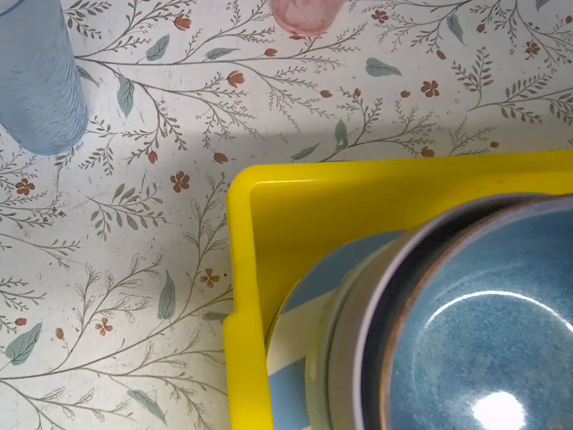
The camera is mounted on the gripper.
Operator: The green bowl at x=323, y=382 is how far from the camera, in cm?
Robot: 18.4
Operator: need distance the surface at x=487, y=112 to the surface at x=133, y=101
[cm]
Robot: 30.8
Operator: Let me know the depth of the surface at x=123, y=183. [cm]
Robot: 31.0
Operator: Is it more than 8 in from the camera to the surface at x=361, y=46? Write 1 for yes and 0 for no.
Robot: 1
